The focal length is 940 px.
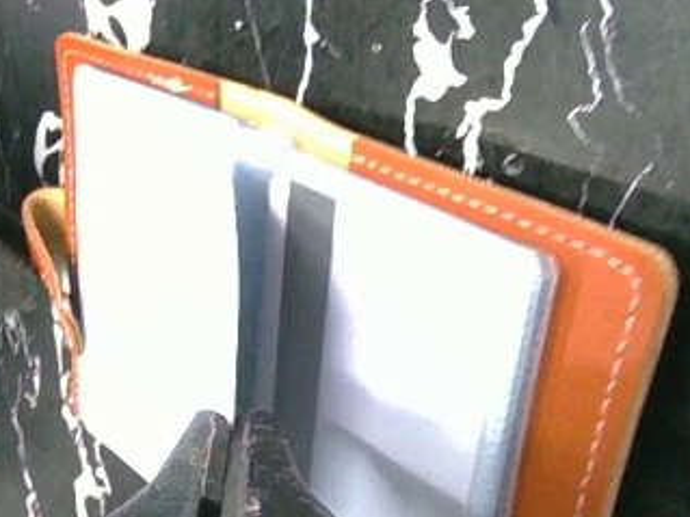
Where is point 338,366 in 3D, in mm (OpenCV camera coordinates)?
(-1, 18, 158)

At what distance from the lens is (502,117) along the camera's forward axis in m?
0.142

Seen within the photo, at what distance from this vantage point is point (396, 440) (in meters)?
0.151

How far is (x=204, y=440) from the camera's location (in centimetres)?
12.3

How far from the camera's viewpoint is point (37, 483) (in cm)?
29.7

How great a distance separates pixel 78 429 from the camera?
266 mm

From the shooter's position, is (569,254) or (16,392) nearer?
(569,254)

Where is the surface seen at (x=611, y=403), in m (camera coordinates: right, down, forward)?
(0.035, 0.019, 0.126)

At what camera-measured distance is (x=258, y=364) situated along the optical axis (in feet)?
0.578

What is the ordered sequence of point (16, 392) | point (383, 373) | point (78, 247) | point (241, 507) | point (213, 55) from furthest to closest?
point (16, 392) → point (78, 247) → point (213, 55) → point (383, 373) → point (241, 507)

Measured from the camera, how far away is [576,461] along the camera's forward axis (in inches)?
5.14

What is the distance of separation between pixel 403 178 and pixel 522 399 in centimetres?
3.9

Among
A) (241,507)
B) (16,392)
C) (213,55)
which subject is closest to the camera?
(241,507)

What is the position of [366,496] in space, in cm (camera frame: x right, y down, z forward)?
(0.3, 4.1, 15.9)

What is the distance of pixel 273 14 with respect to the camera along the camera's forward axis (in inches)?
6.87

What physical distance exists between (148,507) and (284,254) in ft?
0.236

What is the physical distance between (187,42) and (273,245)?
55mm

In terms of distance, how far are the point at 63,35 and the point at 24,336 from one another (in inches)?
4.09

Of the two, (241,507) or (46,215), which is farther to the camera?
(46,215)

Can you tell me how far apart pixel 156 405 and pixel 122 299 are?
25mm

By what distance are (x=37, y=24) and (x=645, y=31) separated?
168 mm

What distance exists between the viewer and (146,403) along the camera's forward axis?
0.206 m
